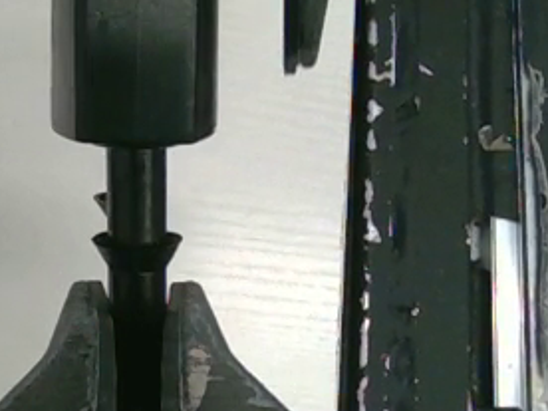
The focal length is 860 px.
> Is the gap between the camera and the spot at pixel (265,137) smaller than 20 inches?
Yes
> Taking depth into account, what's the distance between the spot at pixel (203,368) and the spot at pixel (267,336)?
Approx. 8.1 inches
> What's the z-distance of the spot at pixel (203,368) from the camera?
Approx. 4.0 inches
